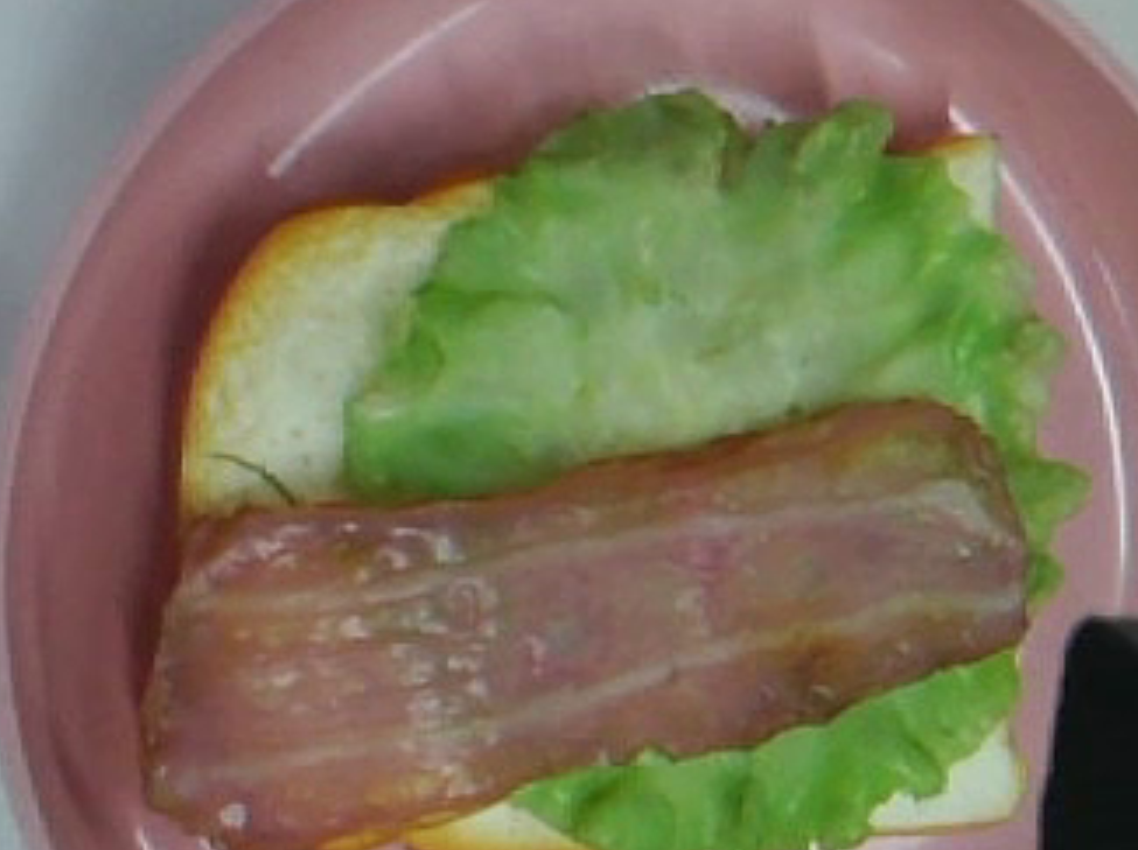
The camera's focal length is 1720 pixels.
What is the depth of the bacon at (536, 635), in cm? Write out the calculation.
Physical size ≈ 13.4 cm
Opposite edges: (146, 703), (1022, 551)
Size in the image = √((1022 - 146)² + (703 - 551)²) = 889 px
Depth = focal length × physical size / size in the image = 1720 × 13.4 / 889 = 25.9 cm
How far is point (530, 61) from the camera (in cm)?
27.1
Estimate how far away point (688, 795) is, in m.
0.258
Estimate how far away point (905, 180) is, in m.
0.268
